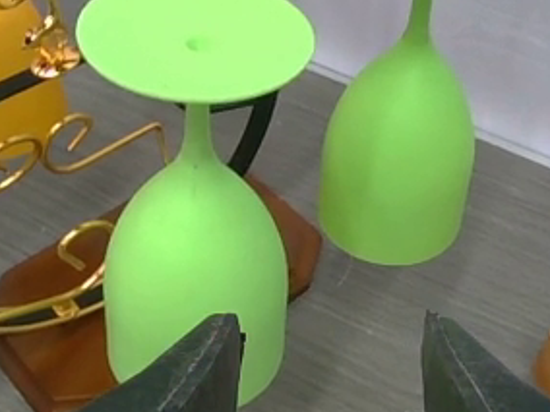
Distance of pixel (436, 310) from the lens? Answer in a sentence.
In this image, the depth of pixel (436, 310) is roughly 19.7 inches.
Does pixel (514, 323) appear closer to the camera than pixel (111, 60) in this picture?
nope
What distance is pixel (229, 146) from the camera at? Answer in a sentence.
Pixel (229, 146) is at a depth of 23.8 inches.
Can you tell how far pixel (289, 74) is from the camera? Answer in a sentence.
The range from the camera to pixel (289, 74) is 9.3 inches.
distance camera pixel (212, 70)
Answer in a sentence.
The estimated depth of pixel (212, 70) from the camera is 9.3 inches.
